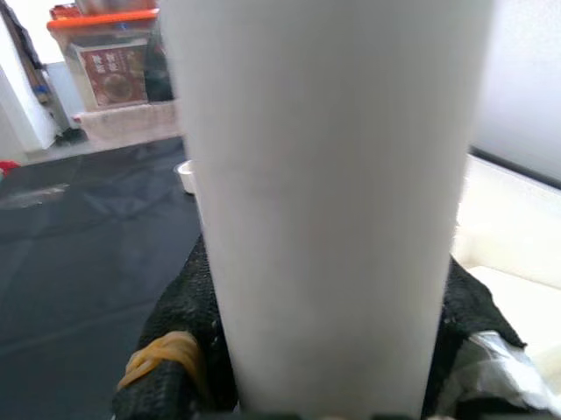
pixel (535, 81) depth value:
48.7 cm
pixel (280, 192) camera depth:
5.3 cm
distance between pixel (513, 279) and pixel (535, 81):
32.9 cm
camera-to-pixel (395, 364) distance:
5.6 cm
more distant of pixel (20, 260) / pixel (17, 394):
pixel (20, 260)
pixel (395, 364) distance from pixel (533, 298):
30.1 cm
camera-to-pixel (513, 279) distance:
31.1 cm
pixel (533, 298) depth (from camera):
28.7 cm
